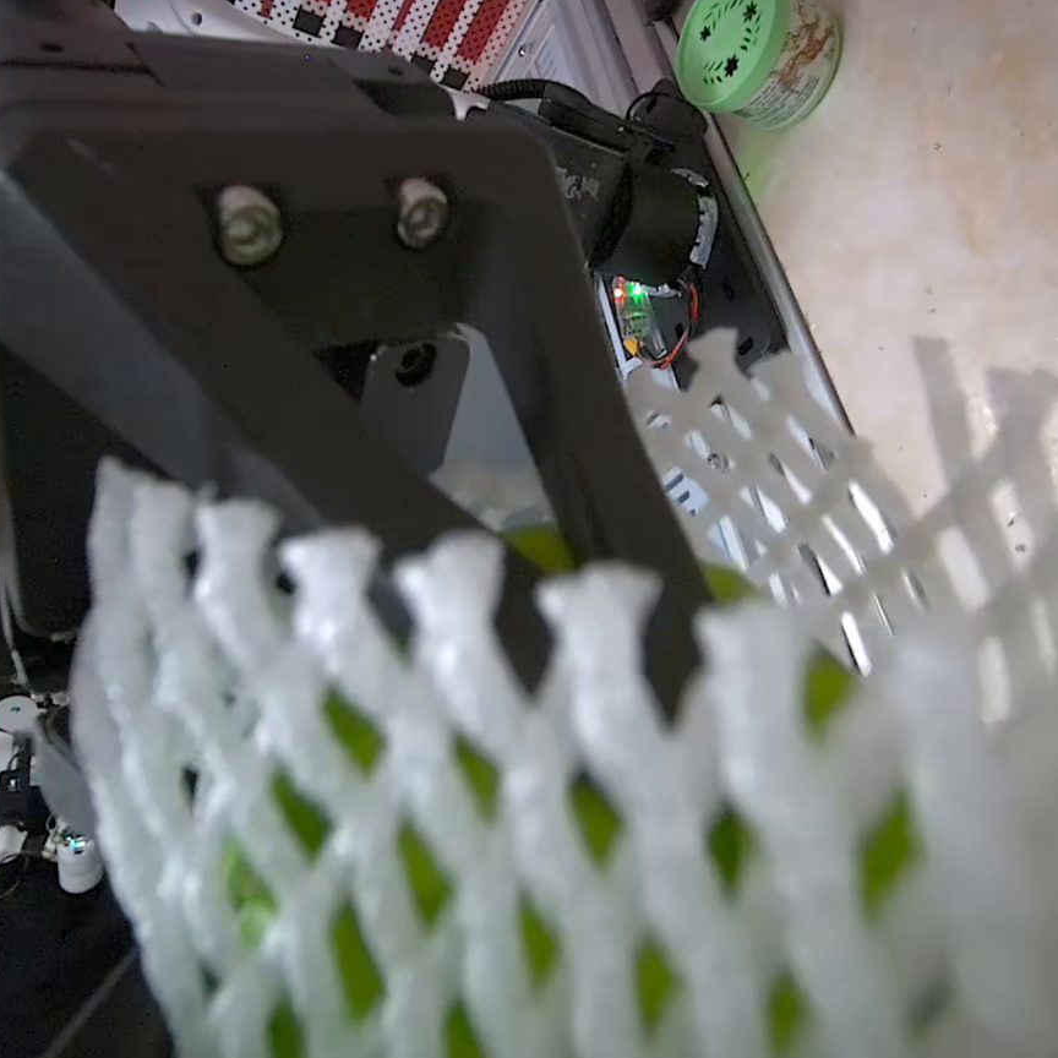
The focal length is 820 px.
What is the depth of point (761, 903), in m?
0.046
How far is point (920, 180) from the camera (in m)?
0.368
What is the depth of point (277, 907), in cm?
6.2
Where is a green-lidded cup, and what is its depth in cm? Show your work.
Location: (764, 39)
Edge pixels: (690, 9), (826, 93)
Size in pixels = √((826 − 690)² + (93 − 9)²) = 160 px
Actual size ≈ 8.0 cm
Distance from the camera = focal length × actual size / size in pixels = 820 × 8.0 / 160 = 41.0 cm
